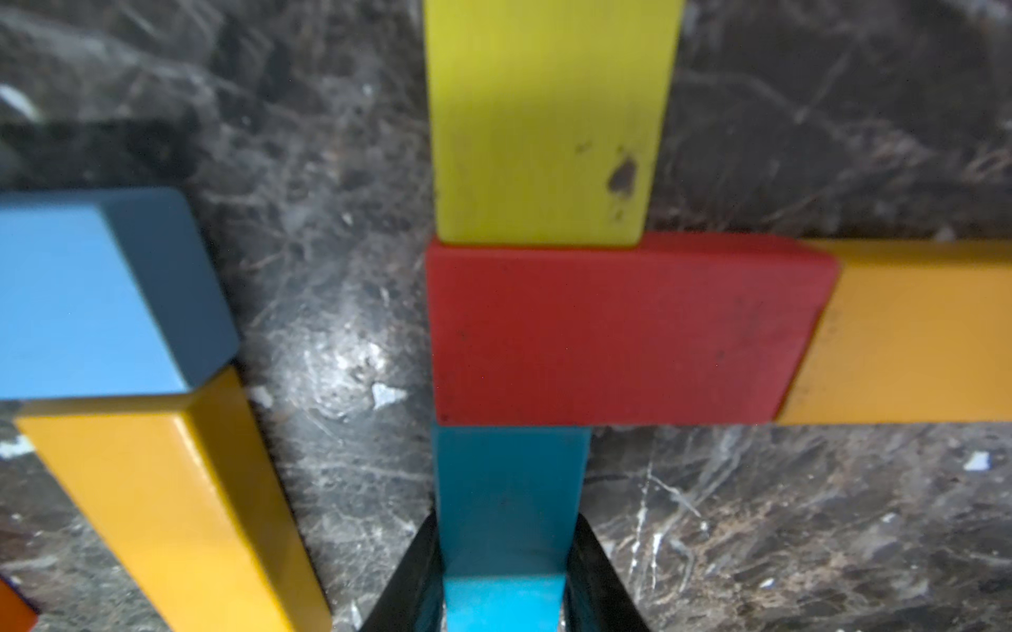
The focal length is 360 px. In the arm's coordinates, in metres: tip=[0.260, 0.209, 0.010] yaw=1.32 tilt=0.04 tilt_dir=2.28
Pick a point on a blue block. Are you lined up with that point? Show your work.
Blue block: pixel (509, 476)
Spot straight below the gripper: (503, 525)
Offset right in the picture ≈ 0.001 m
Offset up in the picture ≈ 0.029 m
Picture right, in the arm's axes = (cos(yaw), sin(yaw)) = (cos(1.32), sin(1.32)) = (0.248, 0.969)
Picture up, in the arm's axes = (-sin(yaw), cos(yaw)) = (-0.969, 0.248)
Move = offset right * picture right + offset up * picture up = 0.001 * (0.248, 0.969) + 0.029 * (-0.969, 0.248) = (-0.028, 0.008) m
Goal = tip + move = (0.260, 0.209) + (-0.028, 0.008) = (0.232, 0.217) m
Distance to move = sqrt((-0.028)^2 + 0.008^2) = 0.029 m
Lined up (within 0.02 m)? 0.029 >= 0.02, so no
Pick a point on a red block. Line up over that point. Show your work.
Red block: pixel (619, 327)
Spot straight below the gripper: (503, 525)
Offset right in the picture ≈ 0.017 m
Offset up in the picture ≈ 0.061 m
Picture right, in the arm's axes = (cos(yaw), sin(yaw)) = (cos(1.32), sin(1.32)) = (0.248, 0.969)
Picture up, in the arm's axes = (-sin(yaw), cos(yaw)) = (-0.969, 0.248)
Move = offset right * picture right + offset up * picture up = 0.017 * (0.248, 0.969) + 0.061 * (-0.969, 0.248) = (-0.055, 0.032) m
Goal = tip + move = (0.260, 0.209) + (-0.055, 0.032) = (0.205, 0.241) m
Distance to move = sqrt((-0.055)^2 + 0.032^2) = 0.064 m
Lined up before the move (within 0.02 m)? 0.064 >= 0.02, so no
